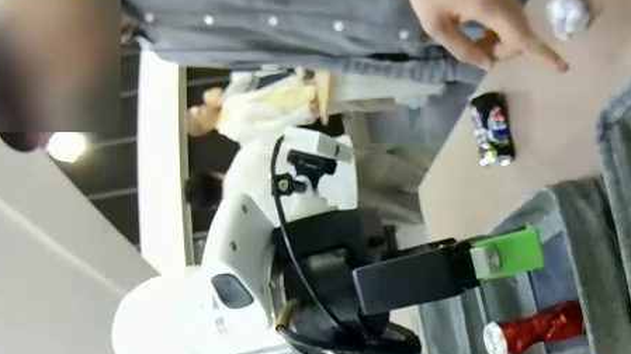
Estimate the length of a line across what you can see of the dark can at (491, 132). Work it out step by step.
True span ≈ 11.4 cm
Endpoints: (484, 93), (498, 164)
Apparent span = √((498 − 484)² + (164 − 93)²) = 72 px
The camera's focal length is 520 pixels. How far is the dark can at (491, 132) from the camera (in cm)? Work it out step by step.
Depth = focal length × true span ÷ apparent span = 520 × 11.4 ÷ 72 = 82.3 cm
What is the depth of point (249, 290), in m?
0.313
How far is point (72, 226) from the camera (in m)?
2.932
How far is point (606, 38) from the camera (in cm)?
50.0
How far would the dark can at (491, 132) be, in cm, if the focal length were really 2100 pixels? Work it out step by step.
Depth = focal length × true span ÷ apparent span = 2100 × 11.4 ÷ 72 = 332.5 cm
